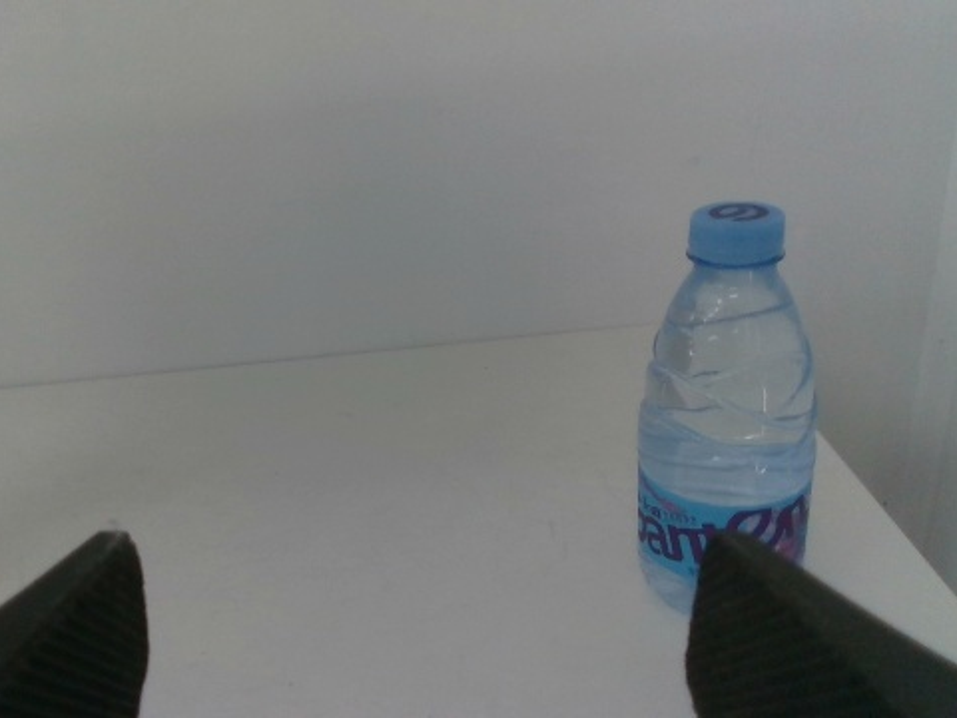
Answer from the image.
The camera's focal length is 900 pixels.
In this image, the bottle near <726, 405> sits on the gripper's right.
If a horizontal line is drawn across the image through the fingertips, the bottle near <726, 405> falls above it.
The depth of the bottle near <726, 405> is 0.334 m.
